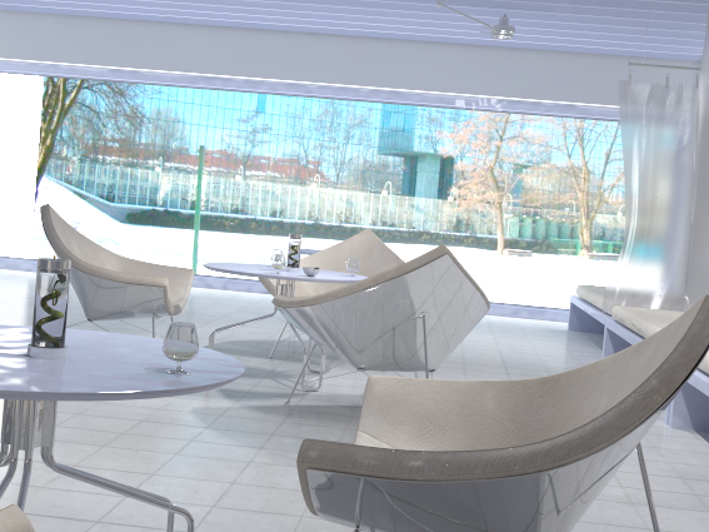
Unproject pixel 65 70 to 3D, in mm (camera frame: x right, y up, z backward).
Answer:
(-2759, 1864, -10557)

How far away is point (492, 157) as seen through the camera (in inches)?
467

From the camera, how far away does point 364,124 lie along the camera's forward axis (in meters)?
12.0

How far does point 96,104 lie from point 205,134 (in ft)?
4.16

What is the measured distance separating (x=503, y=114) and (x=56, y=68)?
4623 mm

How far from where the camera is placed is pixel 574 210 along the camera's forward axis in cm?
1182

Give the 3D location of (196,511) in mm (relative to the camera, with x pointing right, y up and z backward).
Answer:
(-434, -674, -3057)

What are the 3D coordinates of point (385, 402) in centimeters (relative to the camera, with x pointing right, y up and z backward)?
(7, -32, -262)

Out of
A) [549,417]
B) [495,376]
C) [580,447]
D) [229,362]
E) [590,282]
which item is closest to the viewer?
[580,447]

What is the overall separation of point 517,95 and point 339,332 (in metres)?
6.06

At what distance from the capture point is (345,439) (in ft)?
13.7

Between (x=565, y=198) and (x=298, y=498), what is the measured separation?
354 inches

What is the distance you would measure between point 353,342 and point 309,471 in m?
2.64

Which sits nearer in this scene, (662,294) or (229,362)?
(229,362)

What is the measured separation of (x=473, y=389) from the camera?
264cm

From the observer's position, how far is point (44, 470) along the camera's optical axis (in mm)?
3351

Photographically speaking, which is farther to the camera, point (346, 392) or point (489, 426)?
point (346, 392)

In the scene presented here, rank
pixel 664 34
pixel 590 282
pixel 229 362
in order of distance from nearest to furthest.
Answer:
pixel 229 362 < pixel 664 34 < pixel 590 282

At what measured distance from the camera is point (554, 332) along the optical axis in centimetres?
920

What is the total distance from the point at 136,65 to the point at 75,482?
7.64m

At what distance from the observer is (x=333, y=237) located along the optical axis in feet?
39.6

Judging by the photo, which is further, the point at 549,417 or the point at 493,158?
the point at 493,158

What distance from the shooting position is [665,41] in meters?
9.23
